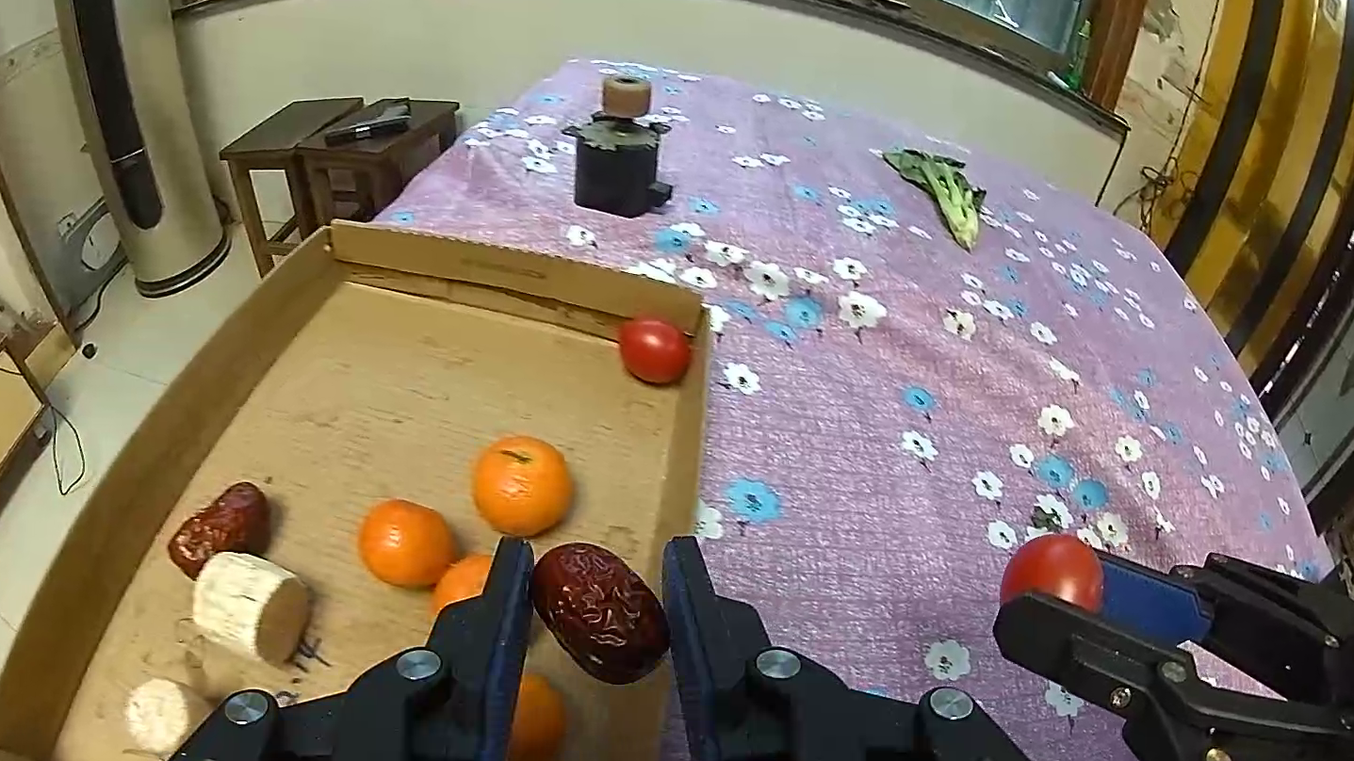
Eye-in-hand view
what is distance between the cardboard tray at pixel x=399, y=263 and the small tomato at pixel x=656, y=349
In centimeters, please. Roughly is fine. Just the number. 14
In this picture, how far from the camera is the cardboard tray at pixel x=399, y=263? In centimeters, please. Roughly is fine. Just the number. 28
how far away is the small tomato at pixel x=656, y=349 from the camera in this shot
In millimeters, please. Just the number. 259
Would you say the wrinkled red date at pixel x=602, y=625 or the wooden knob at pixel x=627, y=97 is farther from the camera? wooden knob
